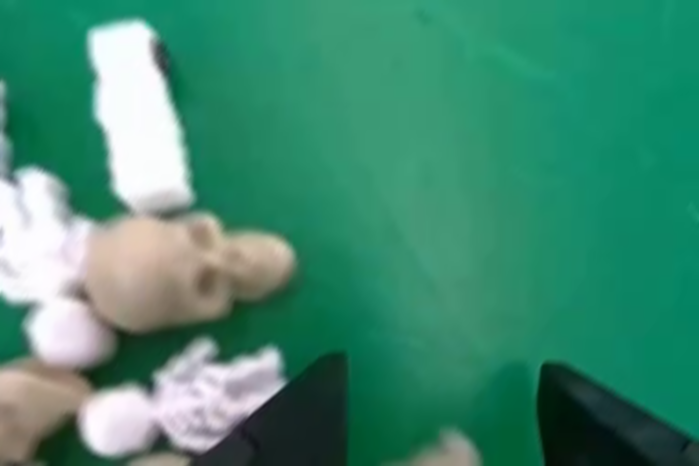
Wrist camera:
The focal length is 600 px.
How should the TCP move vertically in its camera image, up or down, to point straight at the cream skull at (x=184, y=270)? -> Up, in the image.
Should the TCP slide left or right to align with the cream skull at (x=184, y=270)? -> The cream skull at (x=184, y=270)? left.
